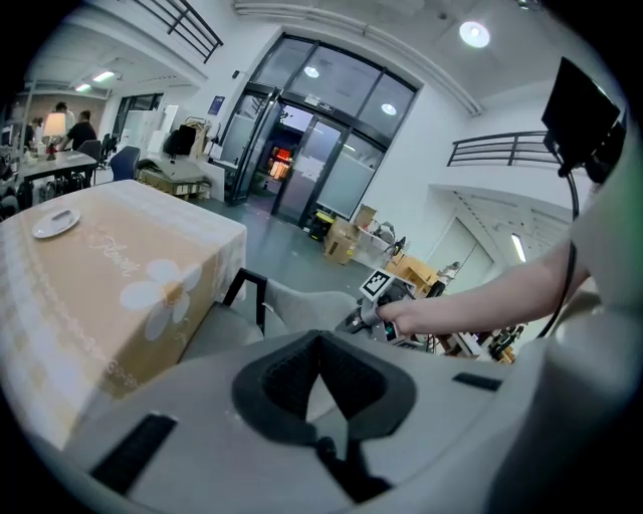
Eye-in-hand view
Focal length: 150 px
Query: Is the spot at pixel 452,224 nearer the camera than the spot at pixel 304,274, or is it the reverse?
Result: spot at pixel 304,274
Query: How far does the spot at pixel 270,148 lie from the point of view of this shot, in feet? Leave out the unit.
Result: 11.1
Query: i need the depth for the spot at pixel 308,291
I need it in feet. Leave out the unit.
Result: 5.5
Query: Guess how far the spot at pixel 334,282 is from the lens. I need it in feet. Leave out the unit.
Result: 7.0
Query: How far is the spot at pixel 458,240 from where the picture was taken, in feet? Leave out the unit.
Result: 11.2
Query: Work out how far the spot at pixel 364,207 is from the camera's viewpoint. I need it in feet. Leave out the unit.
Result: 8.9
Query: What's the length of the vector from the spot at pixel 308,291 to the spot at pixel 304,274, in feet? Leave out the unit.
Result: 1.0
